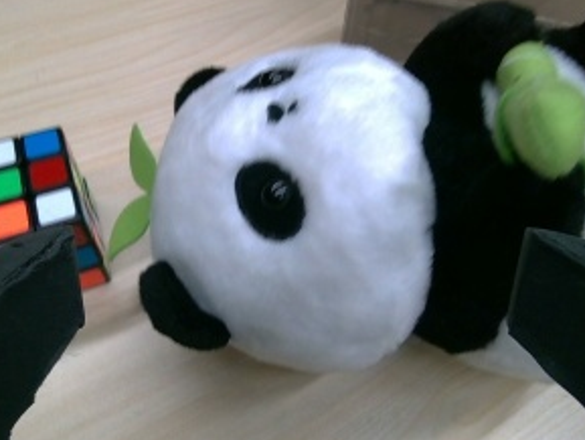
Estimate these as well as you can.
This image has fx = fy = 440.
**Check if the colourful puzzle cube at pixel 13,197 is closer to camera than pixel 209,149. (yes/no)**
no

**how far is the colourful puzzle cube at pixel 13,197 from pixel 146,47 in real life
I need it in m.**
about 0.190 m

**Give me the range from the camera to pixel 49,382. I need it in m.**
about 0.186 m

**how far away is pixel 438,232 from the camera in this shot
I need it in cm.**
about 14.8 cm

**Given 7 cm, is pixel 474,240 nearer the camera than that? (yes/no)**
no

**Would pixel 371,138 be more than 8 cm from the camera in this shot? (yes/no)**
yes

